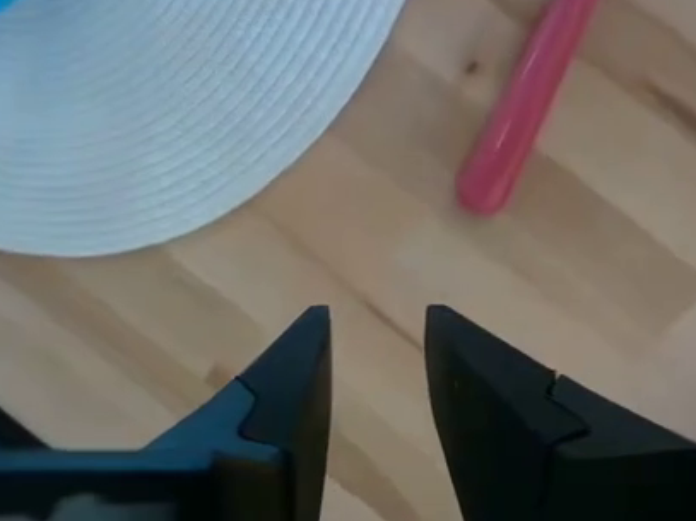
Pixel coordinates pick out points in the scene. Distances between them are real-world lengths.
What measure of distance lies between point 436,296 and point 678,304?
9.1 centimetres

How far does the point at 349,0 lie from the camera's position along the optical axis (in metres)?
0.207

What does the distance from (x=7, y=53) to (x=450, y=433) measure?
25.9 centimetres

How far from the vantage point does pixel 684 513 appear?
0.043 metres

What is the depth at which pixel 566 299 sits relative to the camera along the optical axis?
223 mm

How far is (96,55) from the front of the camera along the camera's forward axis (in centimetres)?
23.5

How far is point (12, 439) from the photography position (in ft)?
1.015

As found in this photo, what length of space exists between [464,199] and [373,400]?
10.1 centimetres

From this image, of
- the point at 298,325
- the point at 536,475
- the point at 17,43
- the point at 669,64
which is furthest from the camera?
the point at 17,43

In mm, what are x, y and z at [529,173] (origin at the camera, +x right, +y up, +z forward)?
(69, 33, 213)

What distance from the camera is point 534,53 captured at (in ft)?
0.644

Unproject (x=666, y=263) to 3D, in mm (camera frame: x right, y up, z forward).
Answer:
(120, -1, 211)

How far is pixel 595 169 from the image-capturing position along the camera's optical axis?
20.7cm

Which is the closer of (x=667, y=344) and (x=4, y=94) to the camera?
(x=667, y=344)

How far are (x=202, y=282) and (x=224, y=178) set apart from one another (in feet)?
0.167

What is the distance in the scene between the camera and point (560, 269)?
8.67 inches

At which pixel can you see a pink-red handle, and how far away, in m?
(525, 91), 0.200 m
